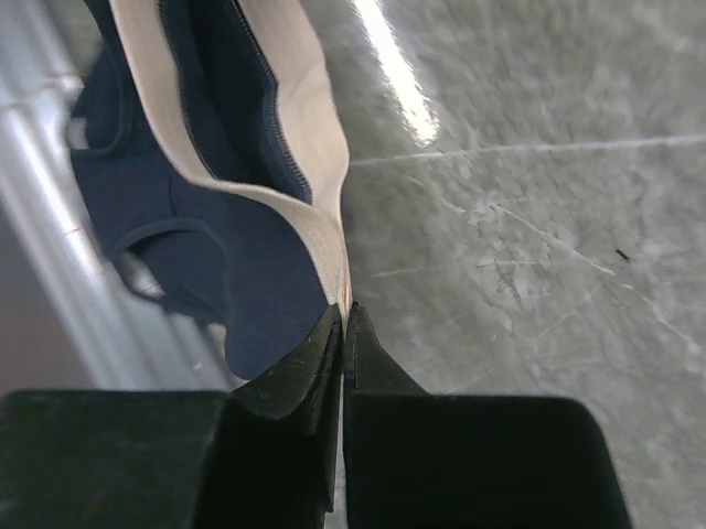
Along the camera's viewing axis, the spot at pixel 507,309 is 29 cm out.
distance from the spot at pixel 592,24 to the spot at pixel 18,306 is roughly 44 cm
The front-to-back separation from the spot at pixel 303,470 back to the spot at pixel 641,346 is 23 cm.
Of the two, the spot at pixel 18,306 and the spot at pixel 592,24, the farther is the spot at pixel 18,306.
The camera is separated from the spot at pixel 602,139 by 28 cm.
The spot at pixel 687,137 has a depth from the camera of 27 cm.
